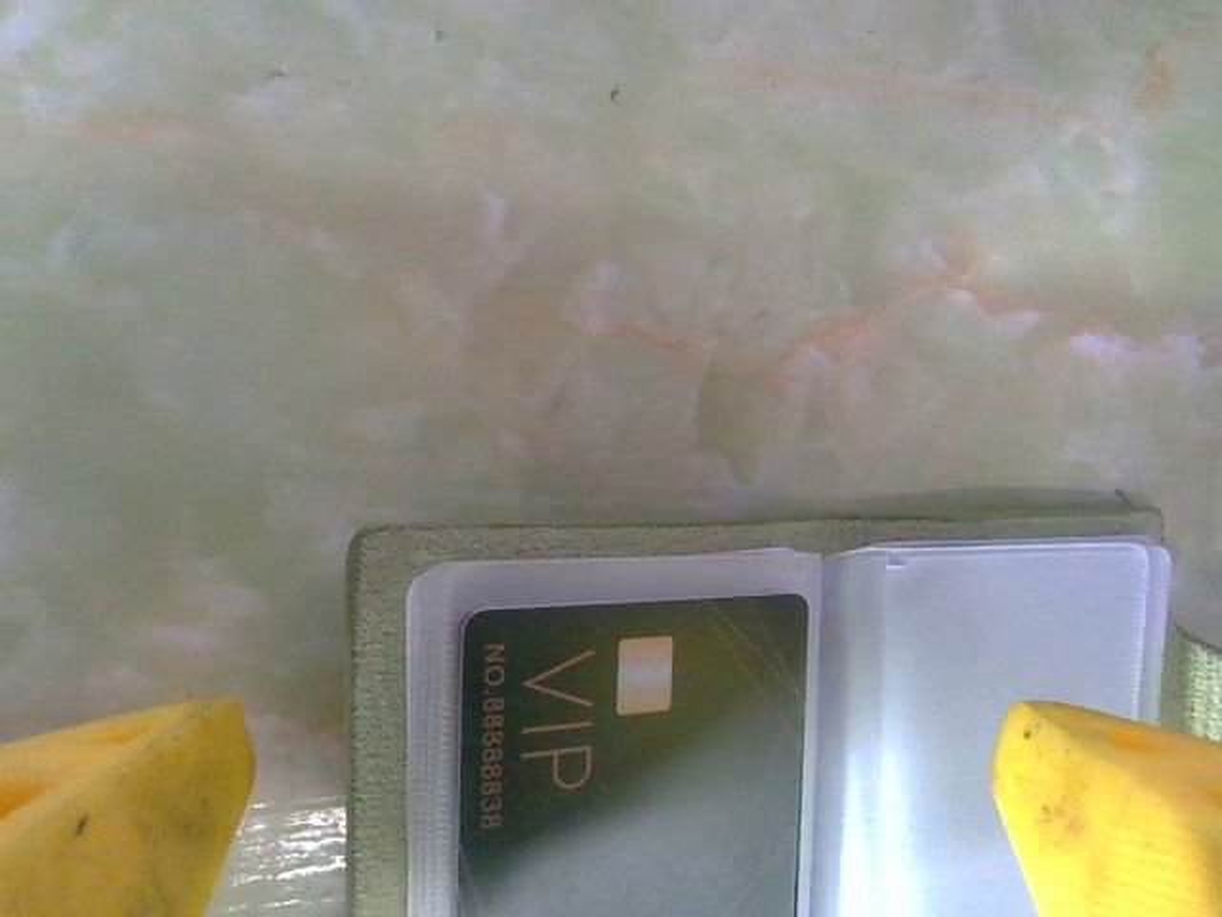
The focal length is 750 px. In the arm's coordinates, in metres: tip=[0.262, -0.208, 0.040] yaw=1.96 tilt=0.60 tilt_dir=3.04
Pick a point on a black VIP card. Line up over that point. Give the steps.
Black VIP card: pixel (631, 772)
Going straight down, the gripper lands at: (588, 663)
Error right in the picture ≈ 0.007 m
Error up in the picture ≈ -0.017 m
Picture right, in the arm's axes = (cos(yaw), sin(yaw)) = (cos(1.96), sin(1.96)) = (-0.379, 0.925)
Picture up, in the arm's axes = (-sin(yaw), cos(yaw)) = (-0.925, -0.379)
Move = error right × picture right + error up × picture up = 0.007 × (-0.379, 0.925) + (-0.017) × (-0.925, -0.379) = (0.013, 0.013) m
Target = tip + move = (0.262, -0.208) + (0.013, 0.013) = (0.275, -0.195) m
Distance to move = √(0.013² + 0.013²) = 0.018 m
Lined up before the move (within 0.02 m)? 0.018 < 0.02, so yes
